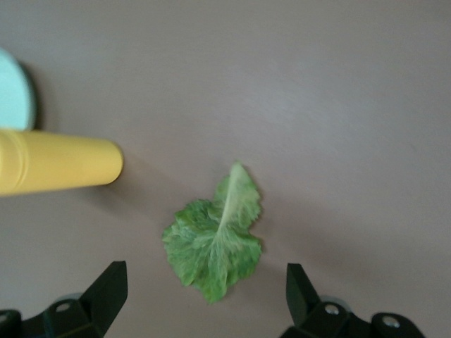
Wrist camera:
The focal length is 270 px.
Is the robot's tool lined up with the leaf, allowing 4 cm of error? No.
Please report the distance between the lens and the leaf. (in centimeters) That's 32.8 cm.
